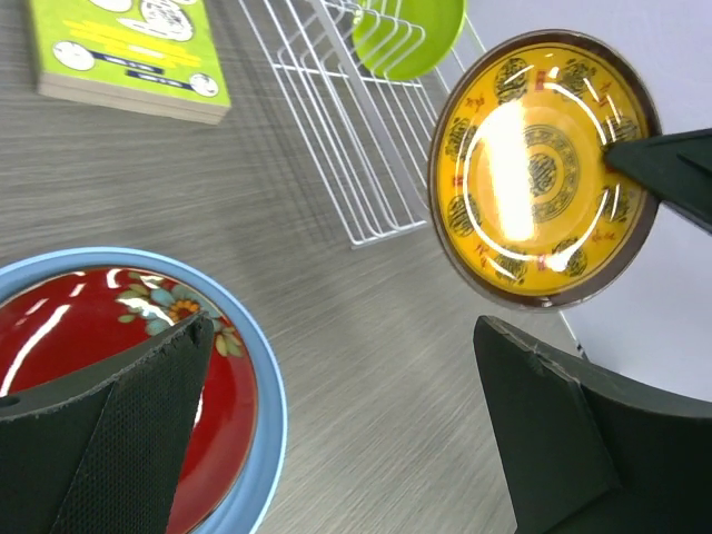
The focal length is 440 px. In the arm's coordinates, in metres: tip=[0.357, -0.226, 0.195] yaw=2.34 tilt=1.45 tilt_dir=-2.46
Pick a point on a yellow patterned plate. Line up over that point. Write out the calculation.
Yellow patterned plate: at (540, 225)
Spot straight below the gripper: (172, 417)
Gap right in the image ≈ 0.127 m
Gap up in the image ≈ 0.091 m
Image right, in the arm's axes = (cos(yaw), sin(yaw)) = (cos(2.34), sin(2.34)) = (-0.696, 0.718)
Image up, in the arm's axes = (-sin(yaw), cos(yaw)) = (-0.718, -0.696)
Move = gap right × image right + gap up × image up = 0.127 × (-0.696, 0.718) + 0.091 × (-0.718, -0.696) = (-0.154, 0.028) m
Target = tip + move = (0.357, -0.226) + (-0.154, 0.028) = (0.203, -0.198) m
Length of the move = √((-0.154)² + 0.028²) = 0.157 m
Lined up to begin with (within 0.02 m)? 0.157 ≥ 0.02, so no
